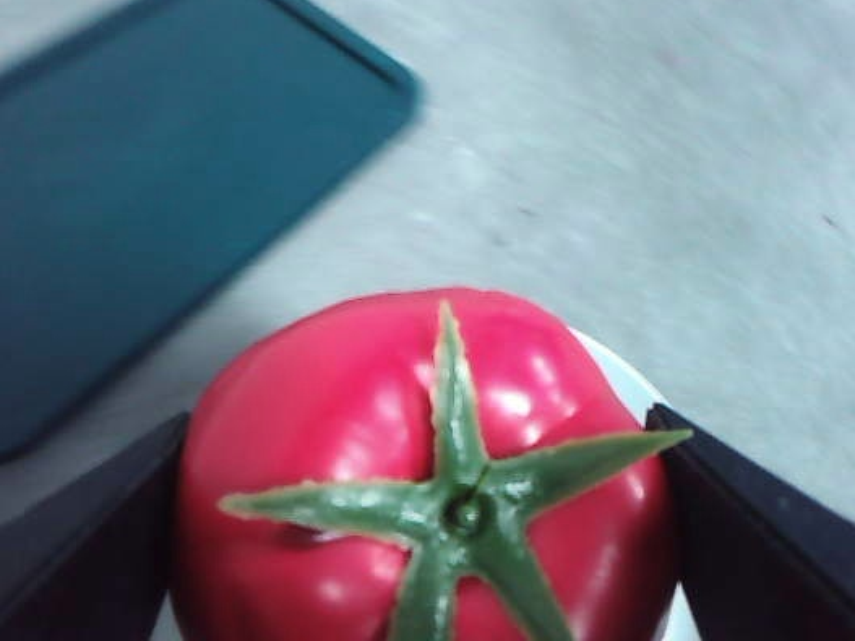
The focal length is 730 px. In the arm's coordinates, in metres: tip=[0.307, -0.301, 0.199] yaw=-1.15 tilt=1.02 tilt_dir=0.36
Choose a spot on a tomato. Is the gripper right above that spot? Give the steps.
Tomato: pixel (325, 404)
Where the gripper would land: (431, 429)
Gap right in the image ≈ -0.017 m
Gap up in the image ≈ -0.003 m
Image right, in the arm's axes = (cos(yaw), sin(yaw)) = (cos(-1.15), sin(-1.15)) = (0.408, -0.913)
Image up, in the arm's axes = (-sin(yaw), cos(yaw)) = (0.913, 0.408)
Move = gap right × image right + gap up × image up = -0.017 × (0.408, -0.913) + (-0.003) × (0.913, 0.408) = (-0.010, 0.014) m
Goal = tip + move = (0.307, -0.301) + (-0.010, 0.014) = (0.297, -0.287) m
Length of the move = √((-0.010)² + 0.014²) = 0.017 m
Lined up (within 0.02 m)? 0.017 < 0.02, so yes
